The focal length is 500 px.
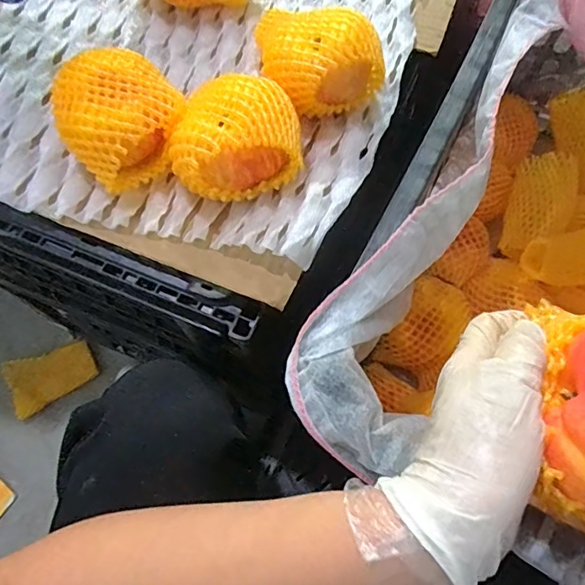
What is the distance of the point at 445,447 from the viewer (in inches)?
8.16

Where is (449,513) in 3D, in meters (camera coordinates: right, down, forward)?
(0.061, 0.085, 0.192)

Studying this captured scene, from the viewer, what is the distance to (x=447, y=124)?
0.345 m

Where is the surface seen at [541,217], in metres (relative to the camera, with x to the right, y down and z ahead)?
(0.265, -0.079, 0.517)

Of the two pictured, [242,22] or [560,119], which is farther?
[560,119]

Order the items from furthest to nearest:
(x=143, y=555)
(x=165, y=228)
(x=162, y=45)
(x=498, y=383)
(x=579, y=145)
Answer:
(x=579, y=145), (x=162, y=45), (x=165, y=228), (x=143, y=555), (x=498, y=383)

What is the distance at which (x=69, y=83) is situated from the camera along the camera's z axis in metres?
0.353

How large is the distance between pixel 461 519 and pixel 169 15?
0.469 m

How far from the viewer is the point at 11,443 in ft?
2.499

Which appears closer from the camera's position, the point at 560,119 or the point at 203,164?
the point at 203,164

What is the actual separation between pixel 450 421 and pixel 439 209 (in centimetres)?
15.8

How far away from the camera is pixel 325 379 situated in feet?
0.886

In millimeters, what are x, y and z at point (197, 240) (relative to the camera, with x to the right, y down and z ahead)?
(-67, -37, 353)

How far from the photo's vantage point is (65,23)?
45.5 centimetres

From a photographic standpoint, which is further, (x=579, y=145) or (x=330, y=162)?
(x=579, y=145)

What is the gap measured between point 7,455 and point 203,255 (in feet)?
1.969

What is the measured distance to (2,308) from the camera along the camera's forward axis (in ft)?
2.882

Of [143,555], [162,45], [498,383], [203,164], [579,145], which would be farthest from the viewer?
[579,145]

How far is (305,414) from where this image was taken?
10.63 inches

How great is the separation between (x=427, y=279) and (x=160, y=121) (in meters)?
0.309

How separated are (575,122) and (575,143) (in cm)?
2.4

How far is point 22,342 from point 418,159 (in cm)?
73.2

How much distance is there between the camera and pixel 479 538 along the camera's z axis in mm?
190
